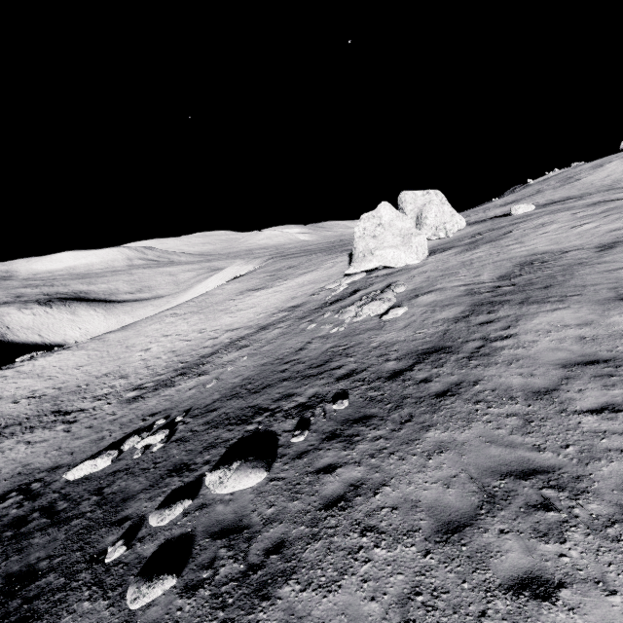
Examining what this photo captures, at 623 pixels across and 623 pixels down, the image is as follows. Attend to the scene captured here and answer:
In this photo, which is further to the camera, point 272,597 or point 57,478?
point 57,478

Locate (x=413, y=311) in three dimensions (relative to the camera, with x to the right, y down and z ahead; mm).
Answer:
(4985, 24, 15266)

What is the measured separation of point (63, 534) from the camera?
893cm

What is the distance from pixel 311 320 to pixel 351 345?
8.12 metres

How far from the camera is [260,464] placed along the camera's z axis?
802 centimetres

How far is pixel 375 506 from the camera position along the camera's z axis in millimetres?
5812

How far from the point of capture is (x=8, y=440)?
21.6 metres

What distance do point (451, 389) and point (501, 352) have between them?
227cm

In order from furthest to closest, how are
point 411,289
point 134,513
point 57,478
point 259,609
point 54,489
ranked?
point 411,289, point 57,478, point 54,489, point 134,513, point 259,609

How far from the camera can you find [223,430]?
11.6 m

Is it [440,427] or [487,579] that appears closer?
[487,579]

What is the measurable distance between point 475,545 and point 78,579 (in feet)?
27.3

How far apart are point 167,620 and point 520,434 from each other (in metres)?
7.19

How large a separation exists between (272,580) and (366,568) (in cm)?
161

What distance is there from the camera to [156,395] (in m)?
21.0

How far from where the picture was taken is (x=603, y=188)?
148 ft

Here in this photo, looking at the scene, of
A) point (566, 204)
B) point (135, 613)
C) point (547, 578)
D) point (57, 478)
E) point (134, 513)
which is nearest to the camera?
point (547, 578)

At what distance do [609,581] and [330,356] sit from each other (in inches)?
437

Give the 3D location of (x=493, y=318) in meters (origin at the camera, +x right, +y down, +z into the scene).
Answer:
(6.88, 0.28, 11.80)

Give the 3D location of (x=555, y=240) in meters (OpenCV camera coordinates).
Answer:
(15.44, -4.47, 19.72)

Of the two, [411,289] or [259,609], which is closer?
[259,609]

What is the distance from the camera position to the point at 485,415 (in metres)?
7.14

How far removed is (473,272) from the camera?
60.0 ft
